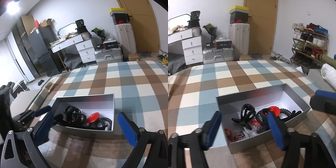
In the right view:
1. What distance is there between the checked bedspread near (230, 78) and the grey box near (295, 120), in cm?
27.3
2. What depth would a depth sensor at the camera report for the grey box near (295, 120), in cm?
15.4
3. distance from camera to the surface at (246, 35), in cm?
140.4
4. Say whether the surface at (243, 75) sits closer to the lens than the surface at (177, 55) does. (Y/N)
Y
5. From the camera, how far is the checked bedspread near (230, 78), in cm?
34.2
